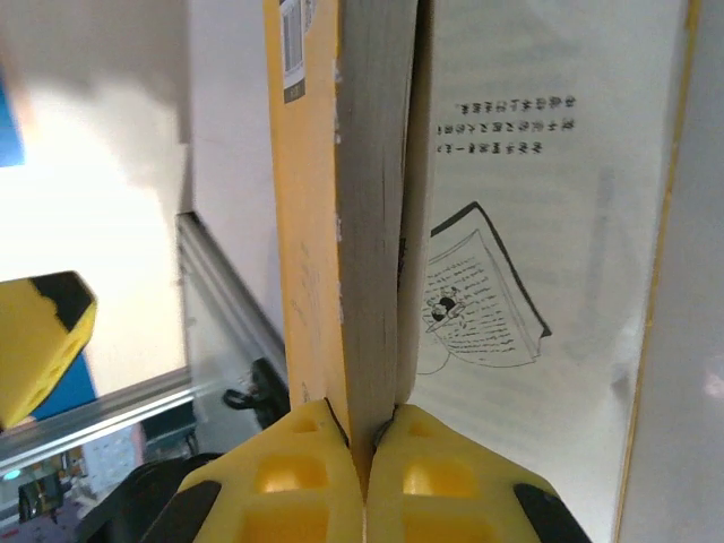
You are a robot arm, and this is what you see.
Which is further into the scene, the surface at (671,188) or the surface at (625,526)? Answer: The surface at (625,526).
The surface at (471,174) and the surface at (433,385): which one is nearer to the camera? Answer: The surface at (471,174).
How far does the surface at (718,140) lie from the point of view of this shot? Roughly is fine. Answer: Roughly 10 centimetres.
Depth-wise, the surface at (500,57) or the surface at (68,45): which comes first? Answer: The surface at (500,57).
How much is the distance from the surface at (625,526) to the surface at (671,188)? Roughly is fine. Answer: Roughly 11 centimetres.
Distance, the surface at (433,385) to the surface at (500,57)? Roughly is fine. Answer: Roughly 14 centimetres.
